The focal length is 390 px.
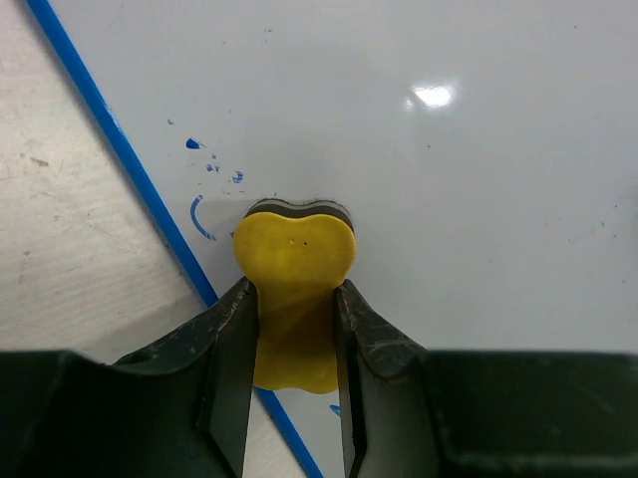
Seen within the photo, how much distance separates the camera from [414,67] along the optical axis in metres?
0.134

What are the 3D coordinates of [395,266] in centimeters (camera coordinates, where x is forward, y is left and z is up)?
(15.7, -3.4, -0.9)

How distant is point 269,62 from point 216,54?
1.8 centimetres

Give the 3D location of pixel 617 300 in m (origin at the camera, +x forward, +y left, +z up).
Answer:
(0.180, -0.142, -0.027)

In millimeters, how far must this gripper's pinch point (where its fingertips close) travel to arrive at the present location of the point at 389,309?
42

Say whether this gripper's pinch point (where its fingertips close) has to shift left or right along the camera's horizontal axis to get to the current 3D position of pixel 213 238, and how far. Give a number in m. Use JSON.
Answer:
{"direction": "left", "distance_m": 0.032}

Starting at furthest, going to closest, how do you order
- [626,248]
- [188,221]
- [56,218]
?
1. [626,248]
2. [188,221]
3. [56,218]

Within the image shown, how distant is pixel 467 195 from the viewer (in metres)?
0.151

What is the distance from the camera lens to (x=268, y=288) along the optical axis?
0.130 meters

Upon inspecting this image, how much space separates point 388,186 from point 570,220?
3.28 inches

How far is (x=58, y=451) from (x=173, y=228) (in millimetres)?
117

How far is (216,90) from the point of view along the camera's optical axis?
13.2cm

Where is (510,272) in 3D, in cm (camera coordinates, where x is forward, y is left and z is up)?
(16.8, -8.6, -1.3)

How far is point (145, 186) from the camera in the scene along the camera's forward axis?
0.142m

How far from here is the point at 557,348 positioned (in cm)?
18.2

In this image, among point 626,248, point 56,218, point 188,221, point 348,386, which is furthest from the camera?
point 626,248

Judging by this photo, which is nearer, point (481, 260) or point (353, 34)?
point (353, 34)

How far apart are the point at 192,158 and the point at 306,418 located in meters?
0.130

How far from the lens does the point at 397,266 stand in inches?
6.18

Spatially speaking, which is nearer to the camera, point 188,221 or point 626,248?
point 188,221

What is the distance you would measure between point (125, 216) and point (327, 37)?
9.4cm

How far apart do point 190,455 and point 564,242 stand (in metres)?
0.166

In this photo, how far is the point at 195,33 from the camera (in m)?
0.128

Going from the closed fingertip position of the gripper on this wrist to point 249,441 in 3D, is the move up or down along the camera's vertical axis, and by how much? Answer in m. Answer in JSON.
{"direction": "down", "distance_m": 0.072}

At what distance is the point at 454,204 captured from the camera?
15.1 centimetres

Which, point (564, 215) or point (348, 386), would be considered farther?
point (564, 215)

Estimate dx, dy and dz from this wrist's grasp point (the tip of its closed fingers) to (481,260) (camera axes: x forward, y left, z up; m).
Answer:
(0.013, -0.076, 0.009)
